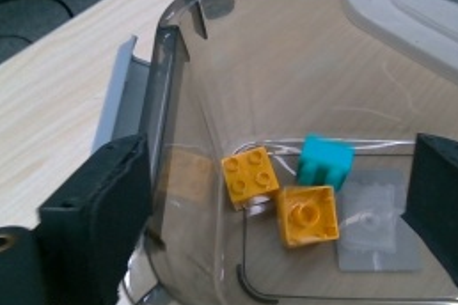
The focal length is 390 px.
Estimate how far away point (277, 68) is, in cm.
23.2
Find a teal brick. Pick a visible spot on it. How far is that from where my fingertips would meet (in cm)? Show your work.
Where the fingertips would meet: pixel (281, 165), depth ≈ 11.4 cm
Teal brick: pixel (325, 162), depth ≈ 23.1 cm
Forward = object depth - fingertip depth = 23.1 - 11.4 = 11.7 cm
Right of the fingertips ≈ 3.7 cm
Down from the fingertips ≈ 0.6 cm
Distance = sqrt(forward^2 + right^2 + down^2) = sqrt(11.7^2 + 3.7^2 + 0.6^2) = 12.3 cm
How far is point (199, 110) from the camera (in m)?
0.213
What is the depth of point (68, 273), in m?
0.070
